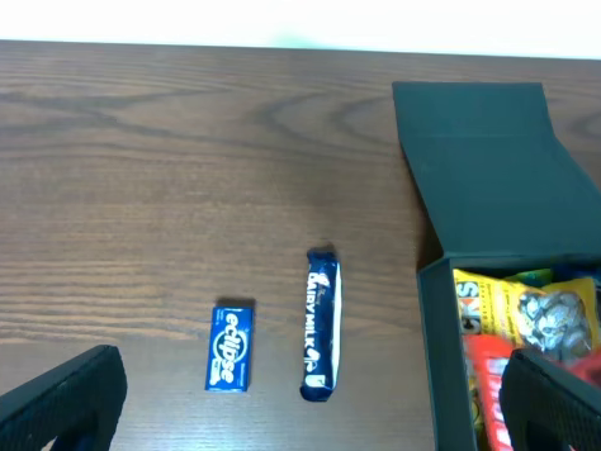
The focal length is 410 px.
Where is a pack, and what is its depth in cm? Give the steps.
Location: (232, 346)
Edge pixels: (227, 390), (232, 307)
Apparent span = sqrt((232 - 227)^2 + (390 - 307)^2) = 83 px
True span: about 7.6 cm
Distance = focal length * true span / apparent span = 410 * 7.6 / 83 = 37.5 cm
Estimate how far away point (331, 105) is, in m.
0.50
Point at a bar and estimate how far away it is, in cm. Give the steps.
Location: (322, 317)
Edge pixels: (304, 322), (340, 324)
Apparent span = sqrt((340 - 304)^2 + (324 - 322)^2) = 36 px
True span: about 3.6 cm
Distance = focal length * true span / apparent span = 410 * 3.6 / 36 = 41.0 cm
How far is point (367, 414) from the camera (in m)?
0.40
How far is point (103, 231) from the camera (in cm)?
43.6
